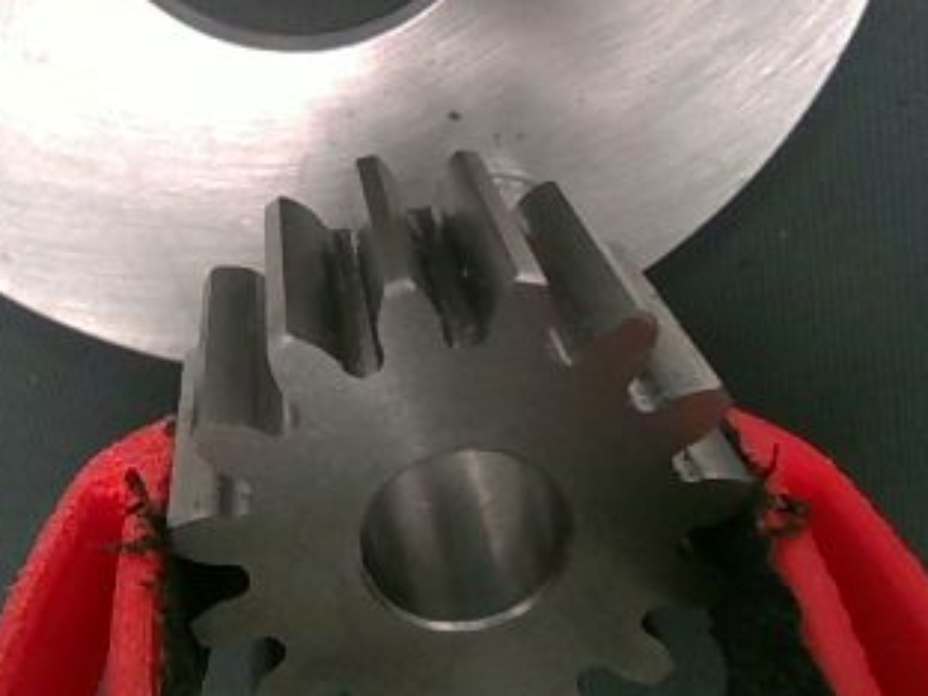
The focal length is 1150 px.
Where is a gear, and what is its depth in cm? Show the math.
Pixel: (450, 447)
Edge pixels: (200, 347), (704, 581)
Size in the image = √((704 - 200)² + (581 - 347)²) = 556 px
Physical size ≈ 4.1 cm
Distance = focal length × physical size / size in the image = 1150 × 4.1 / 556 = 8.5 cm
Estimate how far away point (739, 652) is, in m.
0.08
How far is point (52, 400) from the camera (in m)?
0.16
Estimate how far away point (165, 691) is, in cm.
7.0
